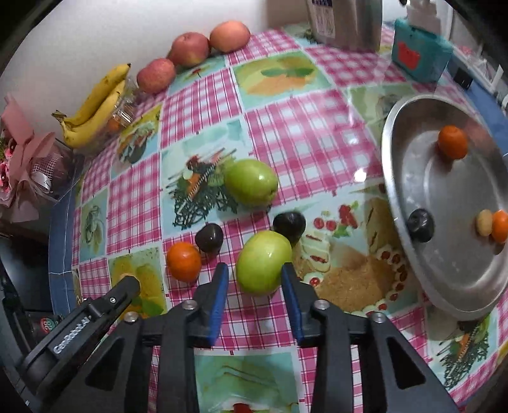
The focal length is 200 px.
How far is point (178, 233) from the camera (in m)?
0.200
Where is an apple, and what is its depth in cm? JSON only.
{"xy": [154, 78], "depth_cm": 25.2}
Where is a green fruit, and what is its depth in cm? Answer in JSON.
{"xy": [263, 255], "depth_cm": 11.9}
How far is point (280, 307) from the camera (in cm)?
15.4
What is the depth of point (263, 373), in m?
0.140
